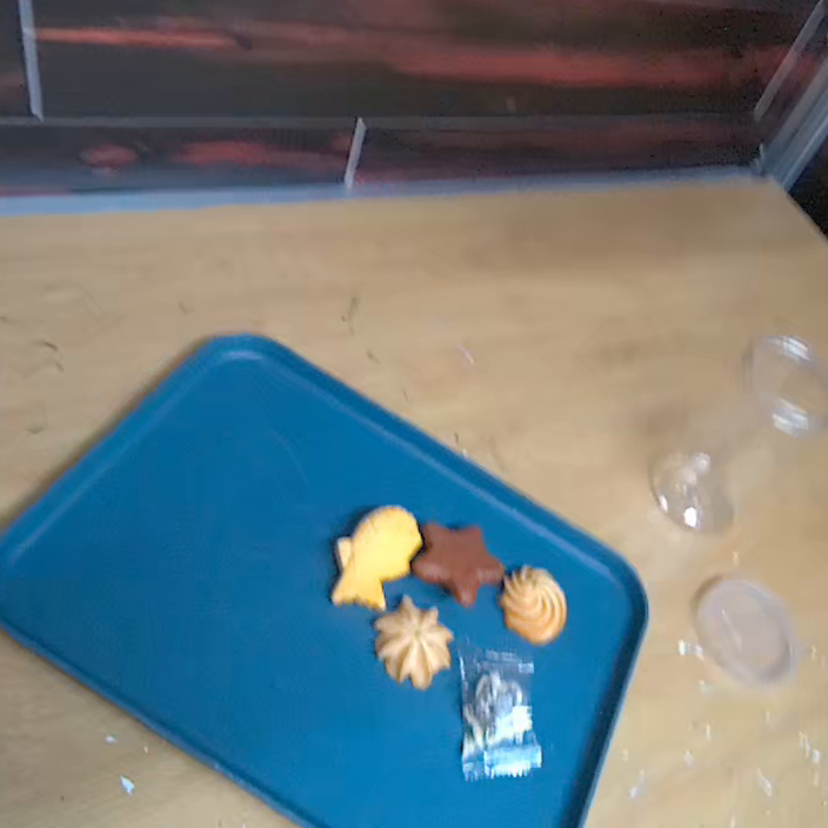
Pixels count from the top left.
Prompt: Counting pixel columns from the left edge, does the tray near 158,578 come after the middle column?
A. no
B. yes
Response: A.

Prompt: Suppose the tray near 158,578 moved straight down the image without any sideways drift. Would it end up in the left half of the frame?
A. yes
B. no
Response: A.

